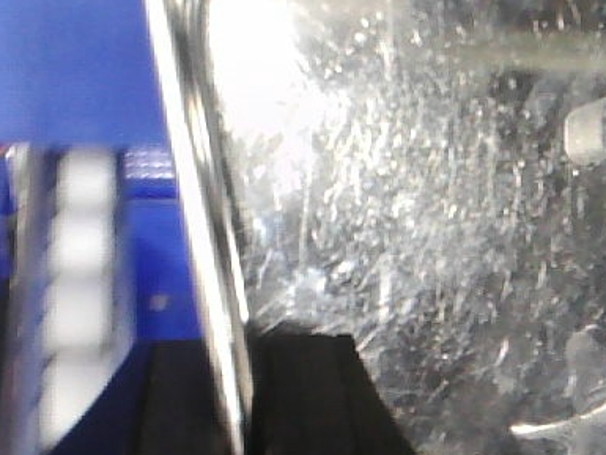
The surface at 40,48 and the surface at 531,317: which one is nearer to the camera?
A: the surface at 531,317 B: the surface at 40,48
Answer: A
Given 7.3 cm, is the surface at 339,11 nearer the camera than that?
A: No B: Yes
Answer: A
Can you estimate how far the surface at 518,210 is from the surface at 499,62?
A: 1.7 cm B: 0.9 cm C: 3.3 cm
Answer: C
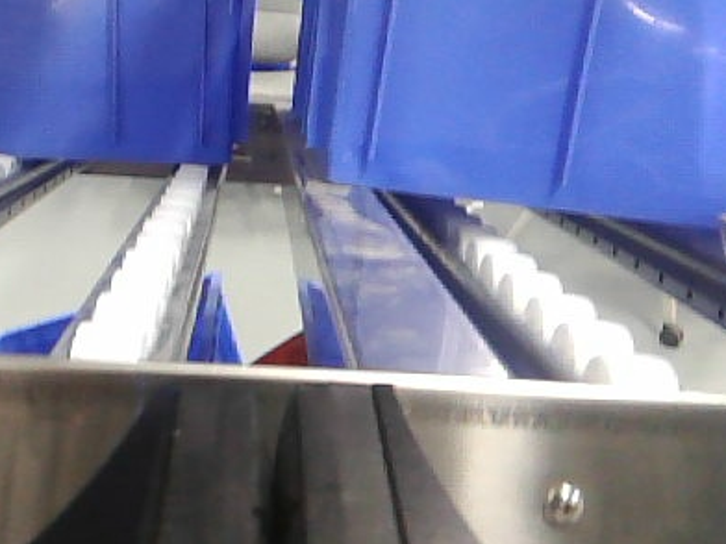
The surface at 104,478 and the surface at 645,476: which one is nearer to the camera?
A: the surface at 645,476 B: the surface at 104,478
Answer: B
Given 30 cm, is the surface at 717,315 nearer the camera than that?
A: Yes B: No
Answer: B
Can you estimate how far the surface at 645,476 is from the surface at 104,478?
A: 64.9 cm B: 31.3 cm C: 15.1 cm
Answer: C
